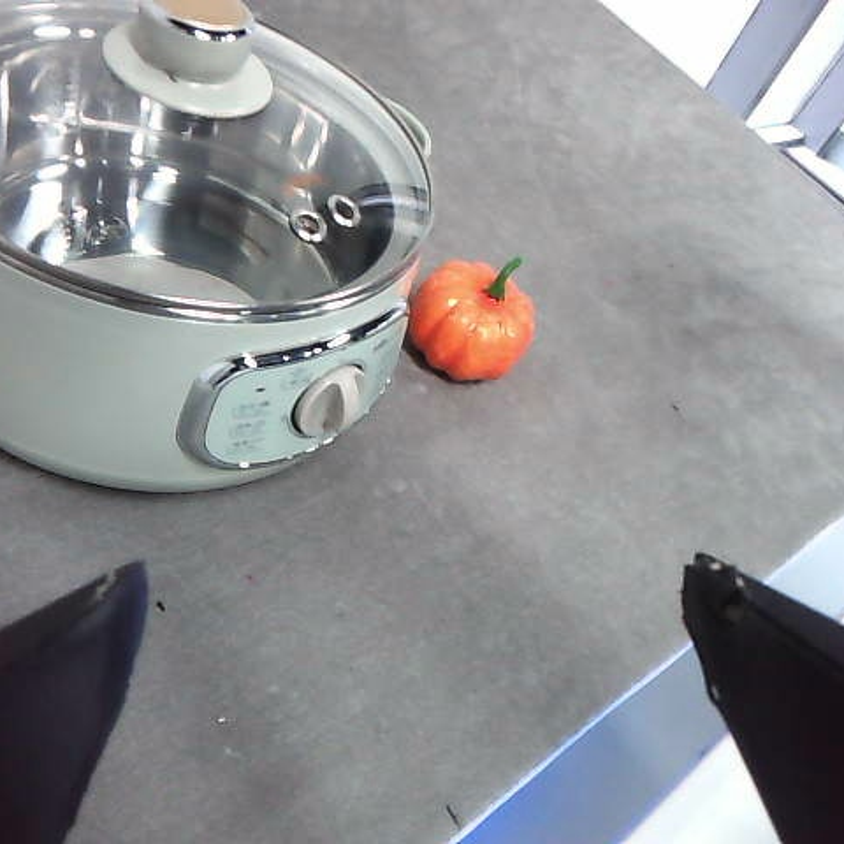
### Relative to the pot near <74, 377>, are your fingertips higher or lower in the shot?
In the shot, the fingertips appear lower than the pot near <74, 377>.

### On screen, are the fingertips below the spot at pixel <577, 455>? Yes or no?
Yes.

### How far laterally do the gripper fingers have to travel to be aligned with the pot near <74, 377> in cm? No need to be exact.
The TCP must translate sideways to align with the pot near <74, 377>, by 14 cm to the left.

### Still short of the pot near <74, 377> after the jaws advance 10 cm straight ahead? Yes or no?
yes

